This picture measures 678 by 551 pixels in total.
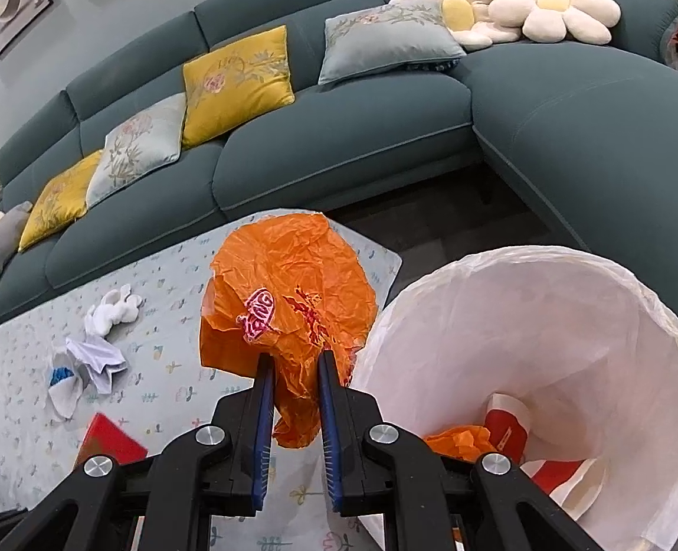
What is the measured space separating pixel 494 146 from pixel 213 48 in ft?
3.733

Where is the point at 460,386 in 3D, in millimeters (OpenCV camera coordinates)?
(124, 111, 344)

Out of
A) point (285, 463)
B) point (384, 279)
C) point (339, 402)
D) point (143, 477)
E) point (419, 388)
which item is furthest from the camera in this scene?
point (384, 279)

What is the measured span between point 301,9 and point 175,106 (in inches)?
24.21

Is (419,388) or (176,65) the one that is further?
(176,65)

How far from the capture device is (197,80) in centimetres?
108.7

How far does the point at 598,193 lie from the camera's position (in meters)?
0.412

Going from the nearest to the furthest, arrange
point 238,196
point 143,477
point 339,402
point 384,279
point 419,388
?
point 143,477 → point 339,402 → point 419,388 → point 384,279 → point 238,196

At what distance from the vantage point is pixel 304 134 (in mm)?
849

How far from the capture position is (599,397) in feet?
0.854

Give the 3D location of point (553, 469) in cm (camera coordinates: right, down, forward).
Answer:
(20.6, 17.8, 26.3)

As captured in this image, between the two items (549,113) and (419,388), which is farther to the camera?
(549,113)

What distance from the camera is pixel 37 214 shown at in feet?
3.455

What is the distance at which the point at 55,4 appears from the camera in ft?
3.160

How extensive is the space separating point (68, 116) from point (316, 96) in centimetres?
124.2

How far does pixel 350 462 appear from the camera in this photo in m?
0.069

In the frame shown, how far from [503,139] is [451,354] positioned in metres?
0.541

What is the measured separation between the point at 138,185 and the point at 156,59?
668 millimetres

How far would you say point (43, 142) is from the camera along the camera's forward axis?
4.161 feet

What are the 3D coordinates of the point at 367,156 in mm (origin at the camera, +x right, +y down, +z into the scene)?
(71, -281, 841)

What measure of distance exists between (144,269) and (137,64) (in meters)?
1.226

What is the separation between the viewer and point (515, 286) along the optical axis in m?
0.277

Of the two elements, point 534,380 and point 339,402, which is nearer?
point 339,402
